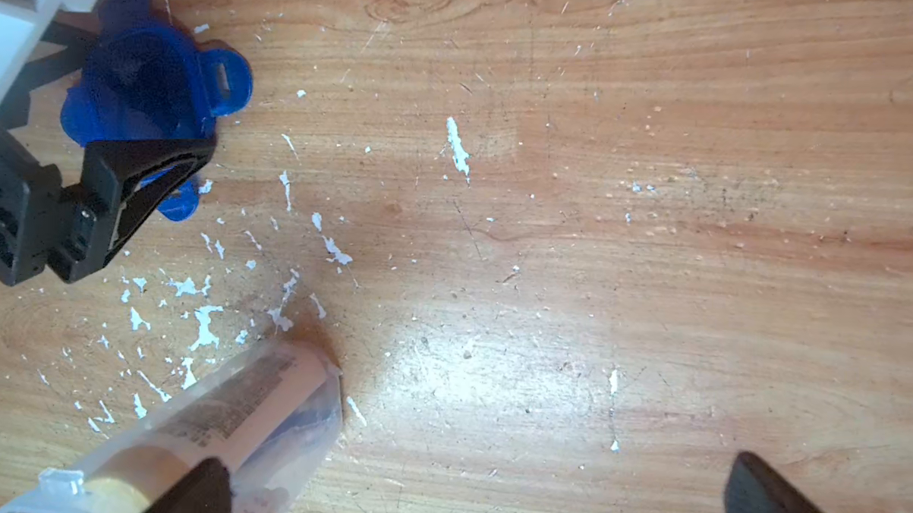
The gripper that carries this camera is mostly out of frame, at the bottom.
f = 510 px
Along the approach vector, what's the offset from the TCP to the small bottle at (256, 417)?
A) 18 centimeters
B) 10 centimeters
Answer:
B
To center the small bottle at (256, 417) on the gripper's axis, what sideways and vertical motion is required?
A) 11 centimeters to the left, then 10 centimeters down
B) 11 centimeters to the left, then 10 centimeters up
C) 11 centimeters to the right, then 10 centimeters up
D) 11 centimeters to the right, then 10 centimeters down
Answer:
A
